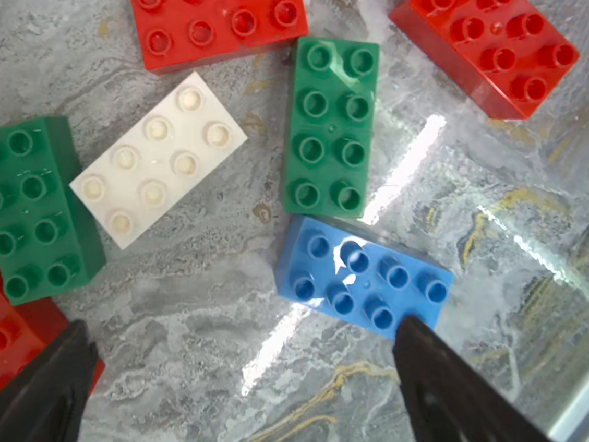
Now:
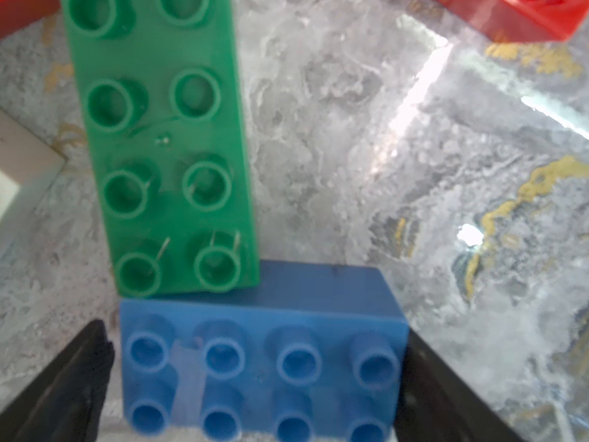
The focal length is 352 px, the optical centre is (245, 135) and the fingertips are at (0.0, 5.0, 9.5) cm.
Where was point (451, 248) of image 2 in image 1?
[457, 231]
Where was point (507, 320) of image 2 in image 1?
[485, 285]
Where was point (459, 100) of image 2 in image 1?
[470, 145]
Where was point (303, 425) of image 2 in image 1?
[390, 316]
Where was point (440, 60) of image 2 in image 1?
[462, 121]
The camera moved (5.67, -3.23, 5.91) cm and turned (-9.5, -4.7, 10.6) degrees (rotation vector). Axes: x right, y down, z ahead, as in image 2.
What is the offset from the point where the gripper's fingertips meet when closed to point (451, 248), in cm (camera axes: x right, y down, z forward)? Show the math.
Match in image 1: (457, 231)
Lens distortion: small
With the camera's turn undone = (457, 231) rotated by (9.5, 4.7, -10.6) degrees = (502, 130)
Disparity in y = 130 − 248 = -118 px
Pixels from centre = 130 − 135 = -5 px
Depth = (focal length × move down − pixels from centre × move ahead) / disparity = (352 × (-3.23) − (-5) × 5.91) / (-118) = (-1136.96 − (-29.55)) / (-118) = -1107.41 / (-118) = 9.4 cm
Right of the camera ≈ 5.5 cm
Down from the camera ≈ 2.8 cm
Offset = (right, down, depth) − fingertips = (5.5, 2.8, 9.4) − (0.0, 5.0, 9.5) = (5.5, -2.2, -0.1) cm
Between the fingers? no
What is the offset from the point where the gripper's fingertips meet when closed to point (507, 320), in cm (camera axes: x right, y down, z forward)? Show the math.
Match in image 1: (485, 285)
Lens distortion: small
With the camera's turn undone = (485, 285) rotated by (9.5, 4.7, -10.6) degrees = (536, 178)
Disparity in y = 178 − 320 = -142 px
Pixels from centre = 178 − 135 = 43 px
Depth = (focal length × move down − pixels from centre × move ahead) / disparity = (352 × (-3.23) − 43 × 5.91) / (-142) = (-1136.96 − 254.13) / (-142) = -1391.09 / (-142) = 9.8 cm
Right of the camera ≈ 7.3 cm
Down from the camera ≈ 4.8 cm
Offset = (right, down, depth) − fingertips = (7.3, 4.8, 9.8) − (0.0, 5.0, 9.5) = (7.3, -0.2, 0.3) cm
Between the fingers? no
